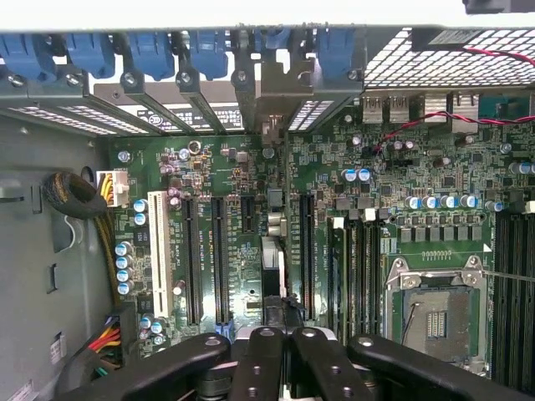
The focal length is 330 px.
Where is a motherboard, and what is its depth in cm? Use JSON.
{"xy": [390, 236], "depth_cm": 23.6}
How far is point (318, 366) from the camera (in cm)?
8.7
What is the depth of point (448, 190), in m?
0.235
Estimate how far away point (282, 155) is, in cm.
22.8
